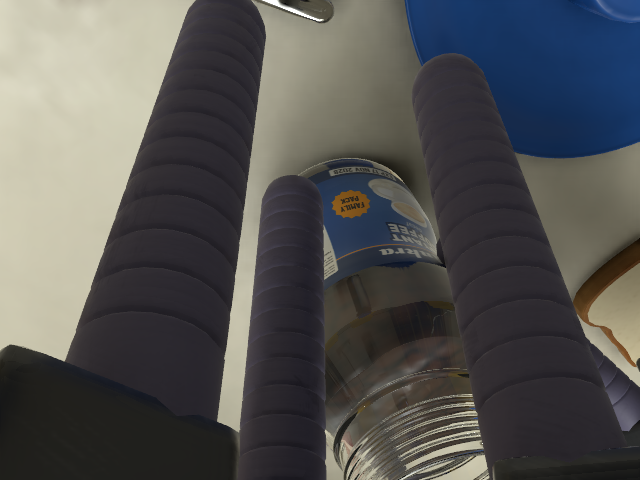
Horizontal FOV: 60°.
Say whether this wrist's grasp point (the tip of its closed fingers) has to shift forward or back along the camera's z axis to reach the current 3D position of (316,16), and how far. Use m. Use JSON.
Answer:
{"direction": "forward", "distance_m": 0.082}

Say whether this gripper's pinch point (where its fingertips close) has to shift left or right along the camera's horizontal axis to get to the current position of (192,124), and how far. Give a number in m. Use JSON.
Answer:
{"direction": "left", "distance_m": 0.019}

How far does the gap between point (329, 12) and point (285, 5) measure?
0.058 feet

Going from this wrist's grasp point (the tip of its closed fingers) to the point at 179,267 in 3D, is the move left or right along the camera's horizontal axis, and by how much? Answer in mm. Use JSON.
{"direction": "left", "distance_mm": 17}

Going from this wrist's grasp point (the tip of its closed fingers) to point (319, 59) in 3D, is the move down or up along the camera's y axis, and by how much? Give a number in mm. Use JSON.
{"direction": "up", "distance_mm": 46}

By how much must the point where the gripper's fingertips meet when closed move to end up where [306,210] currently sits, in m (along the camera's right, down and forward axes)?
(-0.004, 0.028, 0.003)

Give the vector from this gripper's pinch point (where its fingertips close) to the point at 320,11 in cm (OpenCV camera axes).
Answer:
(0.0, -5.5, 8.1)

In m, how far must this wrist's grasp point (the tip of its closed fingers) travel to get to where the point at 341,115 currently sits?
0.13

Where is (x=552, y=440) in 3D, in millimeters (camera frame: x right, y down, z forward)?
(27, 23, 63)

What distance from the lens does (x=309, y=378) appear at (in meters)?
0.11

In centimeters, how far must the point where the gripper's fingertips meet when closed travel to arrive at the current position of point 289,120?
12.7

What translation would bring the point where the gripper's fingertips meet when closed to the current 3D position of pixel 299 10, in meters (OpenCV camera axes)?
(-0.009, -0.055, 0.079)

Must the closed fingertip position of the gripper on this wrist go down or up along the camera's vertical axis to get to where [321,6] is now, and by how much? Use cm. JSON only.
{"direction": "up", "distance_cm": 5.6}

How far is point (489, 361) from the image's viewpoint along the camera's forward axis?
0.07 meters

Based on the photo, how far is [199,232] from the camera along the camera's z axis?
6.7 centimetres

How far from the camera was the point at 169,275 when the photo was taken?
0.200 ft

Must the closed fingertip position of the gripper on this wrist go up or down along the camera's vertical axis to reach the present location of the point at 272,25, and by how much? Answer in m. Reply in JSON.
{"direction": "up", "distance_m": 0.056}

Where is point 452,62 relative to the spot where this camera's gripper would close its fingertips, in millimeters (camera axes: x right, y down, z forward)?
(28, -3, -18)
